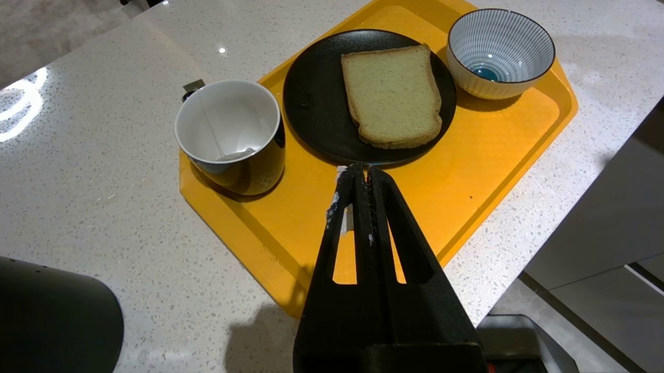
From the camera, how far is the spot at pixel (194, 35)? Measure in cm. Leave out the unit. 48.9
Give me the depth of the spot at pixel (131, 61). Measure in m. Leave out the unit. 0.470
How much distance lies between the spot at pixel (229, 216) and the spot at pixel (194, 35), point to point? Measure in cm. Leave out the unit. 30.0
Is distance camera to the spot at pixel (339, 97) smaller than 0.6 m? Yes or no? Yes
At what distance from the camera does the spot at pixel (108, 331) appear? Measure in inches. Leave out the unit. 11.6
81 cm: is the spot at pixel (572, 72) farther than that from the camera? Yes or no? No
